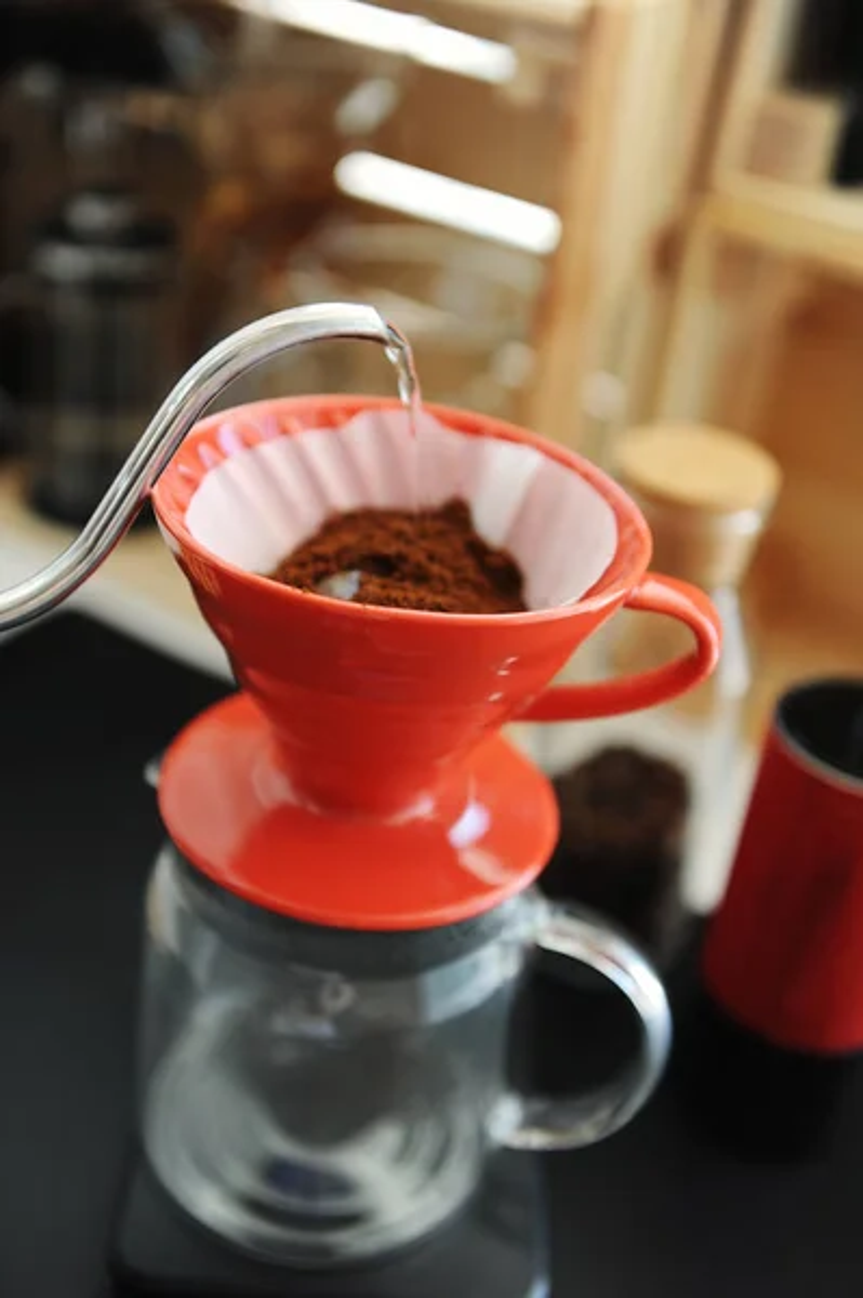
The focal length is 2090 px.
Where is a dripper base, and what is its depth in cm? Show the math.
Pixel: (353, 849)
Edge pixels: (163, 805), (548, 857)
Apparent size = √((548 − 163)² + (857 − 805)²) = 388 px
Physical size ≈ 9.8 cm
Depth = focal length × physical size ÷ apparent size = 2090 × 9.8 ÷ 388 = 52.8 cm
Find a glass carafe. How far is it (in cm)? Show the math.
Pixel: (353, 1063)
Edge pixels: (145, 1080), (665, 1041)
Apparent size = √((665 − 145)² + (1080 − 1041)²) = 521 px
Physical size ≈ 14.7 cm
Depth = focal length × physical size ÷ apparent size = 2090 × 14.7 ÷ 521 = 59.0 cm
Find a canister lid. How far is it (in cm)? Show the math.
Pixel: (699, 496)
Edge pixels: (652, 425), (745, 570)
Apparent size = √((745 − 652)² + (570 − 425)²) = 172 px
Physical size ≈ 5.4 cm
Depth = focal length × physical size ÷ apparent size = 2090 × 5.4 ÷ 172 = 65.6 cm
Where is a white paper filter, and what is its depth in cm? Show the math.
Pixel: (390, 479)
Edge pixels: (204, 479), (615, 522)
Apparent size = √((615 − 204)² + (522 − 479)²) = 413 px
Physical size ≈ 10.4 cm
Depth = focal length × physical size ÷ apparent size = 2090 × 10.4 ÷ 413 = 52.6 cm
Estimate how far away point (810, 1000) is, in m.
0.631
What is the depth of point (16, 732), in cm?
77.2
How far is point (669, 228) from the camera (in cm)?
82.7
